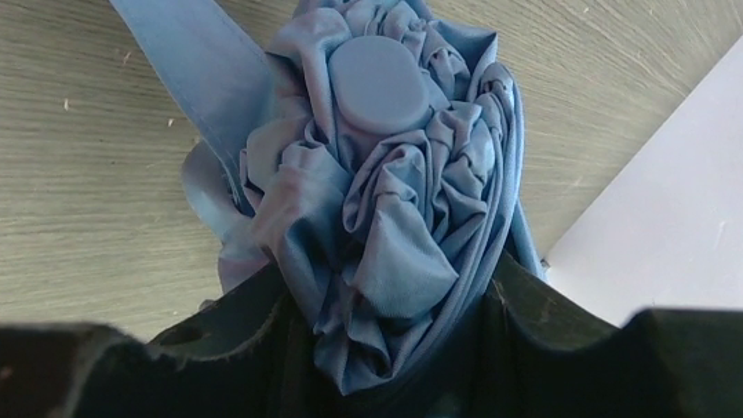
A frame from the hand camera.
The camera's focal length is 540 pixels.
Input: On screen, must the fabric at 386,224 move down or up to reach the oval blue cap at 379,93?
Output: Up
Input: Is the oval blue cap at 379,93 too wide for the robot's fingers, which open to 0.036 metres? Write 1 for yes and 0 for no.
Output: 0
